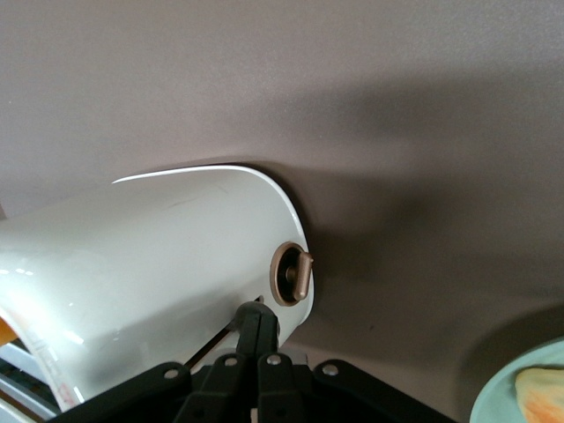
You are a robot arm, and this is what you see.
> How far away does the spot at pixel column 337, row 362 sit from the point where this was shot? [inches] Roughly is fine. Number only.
4
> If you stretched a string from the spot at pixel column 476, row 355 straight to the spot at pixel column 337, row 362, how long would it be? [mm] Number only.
156
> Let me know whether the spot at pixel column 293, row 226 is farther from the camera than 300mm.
No
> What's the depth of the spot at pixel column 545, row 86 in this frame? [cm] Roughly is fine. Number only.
15
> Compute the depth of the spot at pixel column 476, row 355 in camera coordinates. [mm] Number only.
214
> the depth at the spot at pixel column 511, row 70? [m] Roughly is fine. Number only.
0.16
